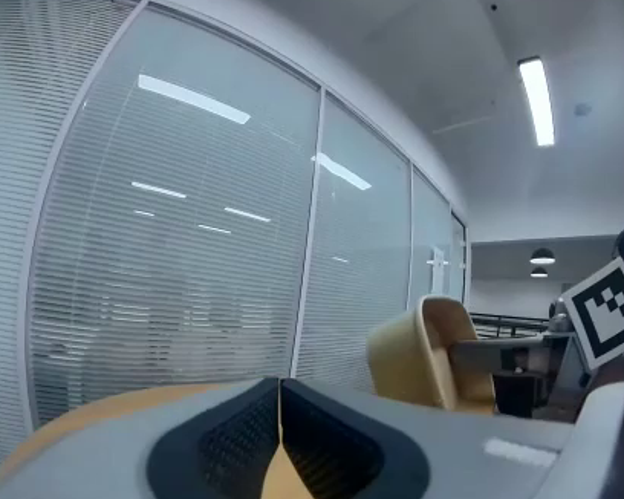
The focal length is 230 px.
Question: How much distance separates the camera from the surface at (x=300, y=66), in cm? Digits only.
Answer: 123.1

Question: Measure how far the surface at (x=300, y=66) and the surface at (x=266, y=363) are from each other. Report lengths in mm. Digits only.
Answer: 1679

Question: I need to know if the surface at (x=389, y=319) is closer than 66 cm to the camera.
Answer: No

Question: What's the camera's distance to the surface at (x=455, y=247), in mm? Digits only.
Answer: 2955

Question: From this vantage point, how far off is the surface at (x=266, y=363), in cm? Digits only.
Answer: 96.7

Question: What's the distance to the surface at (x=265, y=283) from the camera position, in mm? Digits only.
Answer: 995

